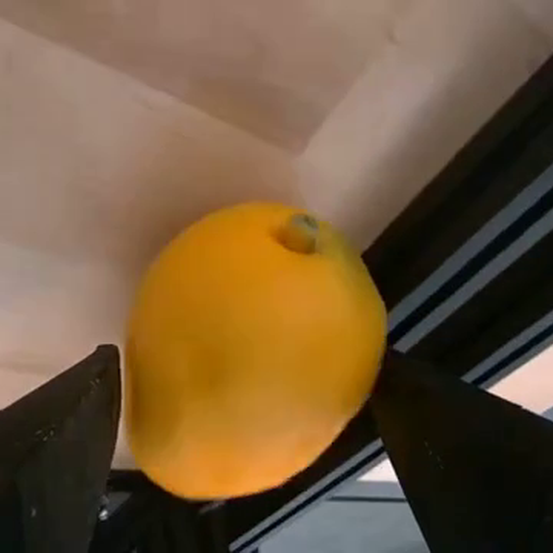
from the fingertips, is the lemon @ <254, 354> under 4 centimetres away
Yes.

